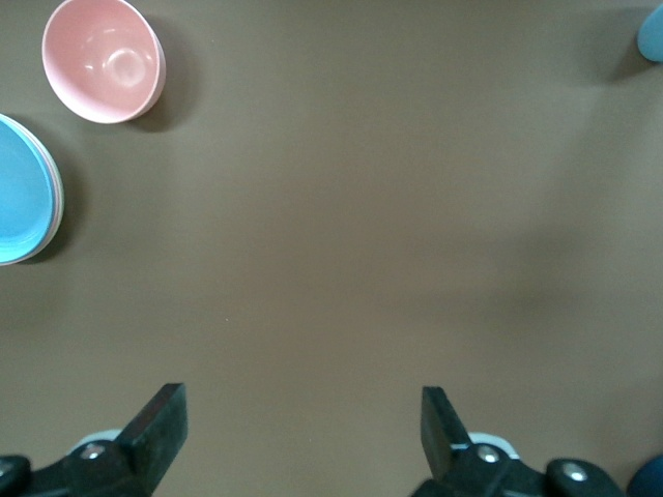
The nearer to the camera, of pixel (356, 375) and pixel (406, 127), is pixel (406, 127).
The nearer to the camera, of pixel (262, 417) and pixel (209, 86), is pixel (209, 86).
Pixel (204, 334) is at a depth of 56 cm.
From where the picture was taken, pixel (179, 207) is about 53 cm away.
Pixel (209, 86) and pixel (356, 375) sit about 43 cm from each other.
As the crow flies, pixel (179, 207) to pixel (204, 334) is 18 cm.
A string stretched from pixel (377, 371) to pixel (406, 127) would measure 33 cm.
Pixel (377, 371) has a depth from the camera of 56 cm.
